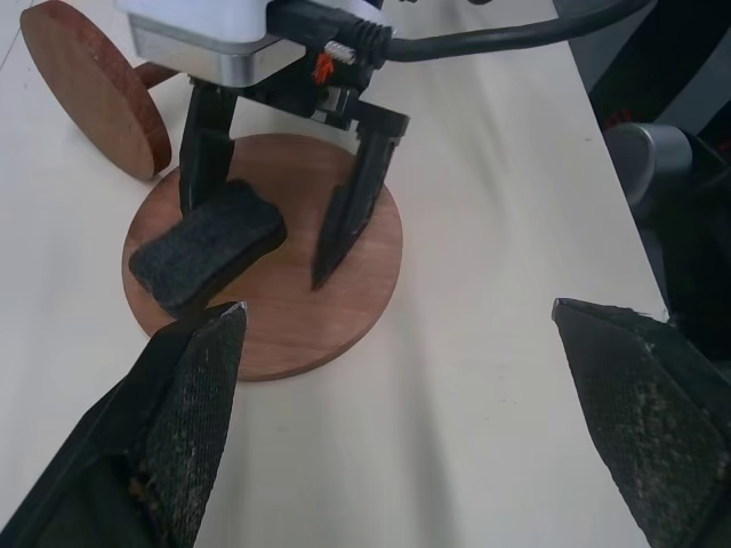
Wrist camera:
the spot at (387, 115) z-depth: 16.4 cm
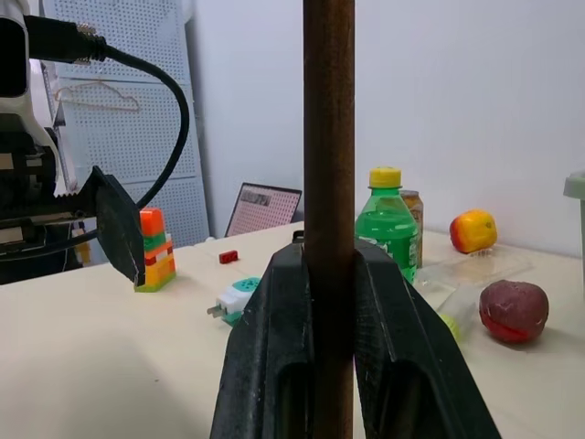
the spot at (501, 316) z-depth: 32.4 cm
